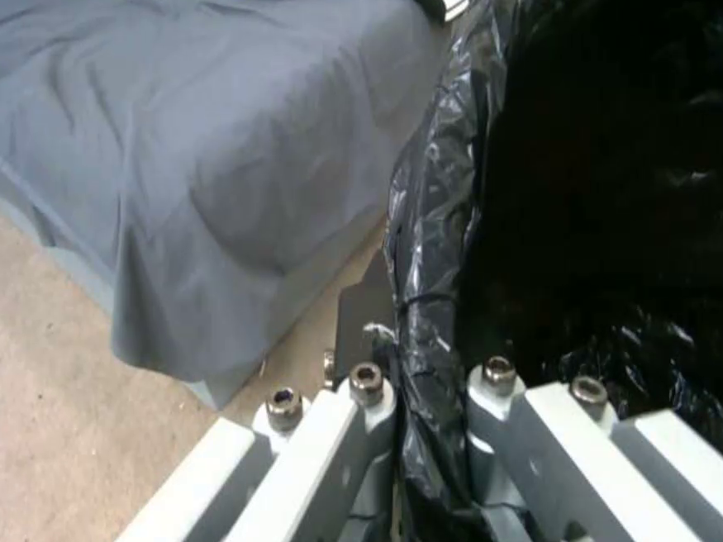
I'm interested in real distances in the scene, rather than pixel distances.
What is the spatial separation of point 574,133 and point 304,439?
162 mm

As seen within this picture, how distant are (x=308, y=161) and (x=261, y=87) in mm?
84

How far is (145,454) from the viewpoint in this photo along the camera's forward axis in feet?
1.757

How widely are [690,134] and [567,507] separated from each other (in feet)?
0.580

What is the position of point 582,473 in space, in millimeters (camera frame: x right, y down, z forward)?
(38, 26, 69)

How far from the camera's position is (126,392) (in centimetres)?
60.6

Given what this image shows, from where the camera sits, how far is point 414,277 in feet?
0.334

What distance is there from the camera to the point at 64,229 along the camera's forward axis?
45.5cm

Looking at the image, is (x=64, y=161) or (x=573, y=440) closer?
(x=573, y=440)

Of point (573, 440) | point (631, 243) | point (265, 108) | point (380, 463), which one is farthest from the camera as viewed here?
point (265, 108)

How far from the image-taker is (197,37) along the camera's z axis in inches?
24.68

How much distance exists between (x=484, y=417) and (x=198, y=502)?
6.2cm

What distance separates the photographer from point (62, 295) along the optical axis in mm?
776

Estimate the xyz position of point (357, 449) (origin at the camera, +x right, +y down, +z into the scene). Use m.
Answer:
(-0.001, 0.029, 0.088)

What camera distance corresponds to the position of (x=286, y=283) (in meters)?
0.510

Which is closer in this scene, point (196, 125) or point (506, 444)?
point (506, 444)

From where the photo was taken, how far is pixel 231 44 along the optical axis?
0.583 m

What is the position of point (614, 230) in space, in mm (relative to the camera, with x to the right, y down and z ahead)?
(129, -16, 210)

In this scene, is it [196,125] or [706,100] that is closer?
[706,100]

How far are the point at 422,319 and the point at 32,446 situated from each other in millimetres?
704

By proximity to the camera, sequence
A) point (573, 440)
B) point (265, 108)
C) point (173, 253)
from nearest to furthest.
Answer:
point (573, 440), point (173, 253), point (265, 108)

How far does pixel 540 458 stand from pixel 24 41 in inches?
37.72

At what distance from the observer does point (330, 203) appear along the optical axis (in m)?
0.554
